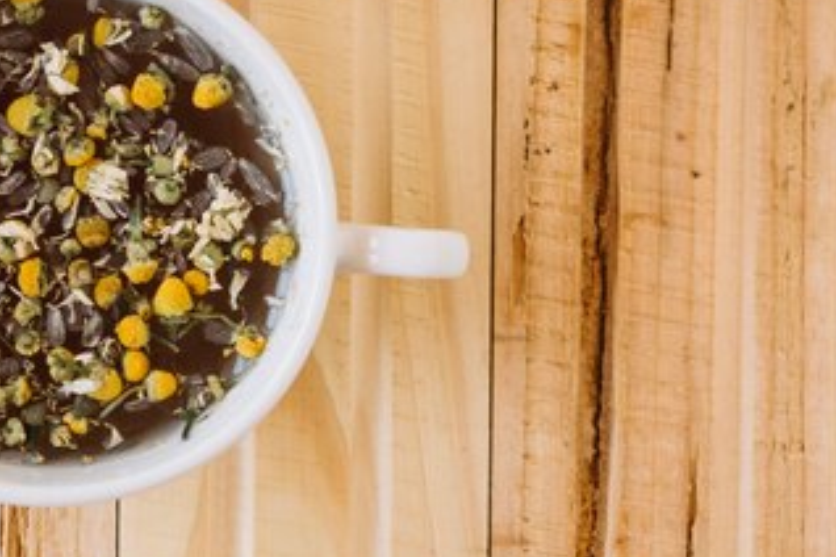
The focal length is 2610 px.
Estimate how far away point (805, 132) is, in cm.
50.3
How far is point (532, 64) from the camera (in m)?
0.500
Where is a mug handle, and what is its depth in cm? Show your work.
Location: (400, 250)
Edges: (337, 248), (466, 256)
Size in pixels = √((466 - 337)² + (256 - 248)²) = 129 px
Physical size ≈ 2.2 cm
Distance = focal length · physical size / size in pixels = 2610 · 2.2 / 129 = 44.5 cm
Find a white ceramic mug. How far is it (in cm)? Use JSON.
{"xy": [298, 193], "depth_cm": 45.8}
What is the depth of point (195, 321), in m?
0.472
